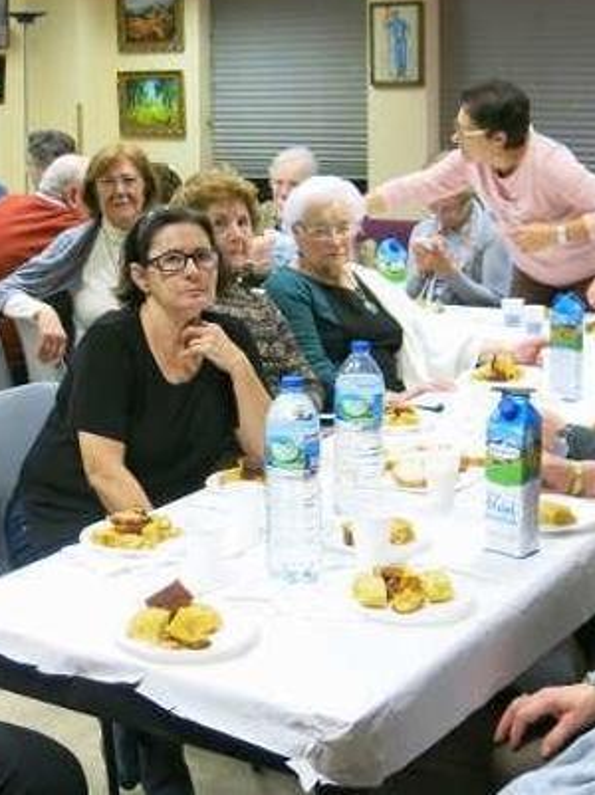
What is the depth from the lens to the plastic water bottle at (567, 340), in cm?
381.2
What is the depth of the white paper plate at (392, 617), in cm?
225.0
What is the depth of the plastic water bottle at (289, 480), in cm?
248.8
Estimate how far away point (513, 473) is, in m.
2.52
